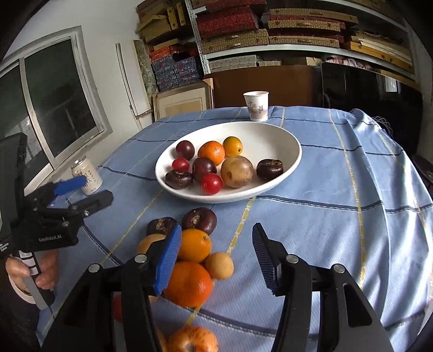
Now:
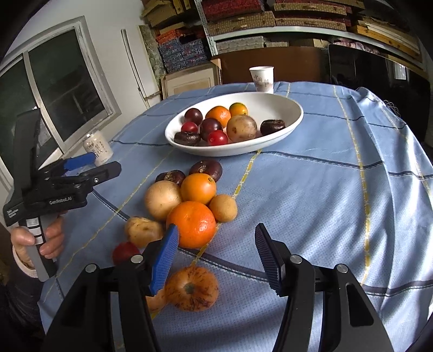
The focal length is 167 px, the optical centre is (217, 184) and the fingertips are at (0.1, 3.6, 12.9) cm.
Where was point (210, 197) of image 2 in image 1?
[205, 255]
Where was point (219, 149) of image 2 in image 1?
[213, 198]
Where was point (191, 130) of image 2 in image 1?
[182, 167]
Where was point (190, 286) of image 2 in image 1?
[192, 346]
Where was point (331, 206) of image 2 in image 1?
[328, 257]
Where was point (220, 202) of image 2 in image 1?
[215, 262]
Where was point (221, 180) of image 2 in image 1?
[216, 232]
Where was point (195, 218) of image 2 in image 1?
[191, 281]
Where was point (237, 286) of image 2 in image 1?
[235, 340]
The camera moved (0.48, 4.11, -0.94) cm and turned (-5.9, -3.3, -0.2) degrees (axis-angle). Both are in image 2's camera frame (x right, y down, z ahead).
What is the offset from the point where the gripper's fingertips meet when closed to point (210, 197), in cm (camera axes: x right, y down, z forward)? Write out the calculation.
In image 1: (205, 255)
Lens distortion: too large to triangulate
Estimated depth ≈ 17.0 cm
Right of the camera = (x - centre x) × depth / focal length = (210 - 217) × 17.0 / 167 = -0.7 cm
Down from the camera = (y - centre y) × depth / focal length = (197 - 184) × 17.0 / 167 = 1.3 cm
Offset = (right, down, depth) - fingertips = (-0.7, 1.3, 17.0) - (0.1, 3.6, 12.9) = (-0.8, -2.3, 4.1) cm
Between the fingers? no
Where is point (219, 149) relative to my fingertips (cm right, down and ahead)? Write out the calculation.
In image 1: (213, 198)
Lens distortion: small
Corrected for the turn = (213, 198) rotated by (5.9, 3.3, 0.2) degrees = (223, 181)
Disparity in y = 181 - 149 = 32 px
Pixels from centre = 181 - 184 = -3 px
Depth = (focal length × move down - pixels from centre × move ahead) / disparity = (167 × 4.11 - (-3) × (-0.94)) / 32 = (686.37 - 2.82) / 32 = 683.55 / 32 = 21.4 cm
Right of the camera = (x - centre x) × depth / focal length = (219 - 217) × 21.4 / 167 = 0.3 cm
Down from the camera = (y - centre y) × depth / focal length = (149 - 184) × 21.4 / 167 = -4.5 cm
Offset = (right, down, depth) - fingertips = (0.3, -4.5, 21.4) - (0.1, 3.6, 12.9) = (0.2, -8.1, 8.5) cm
Between the fingers? no
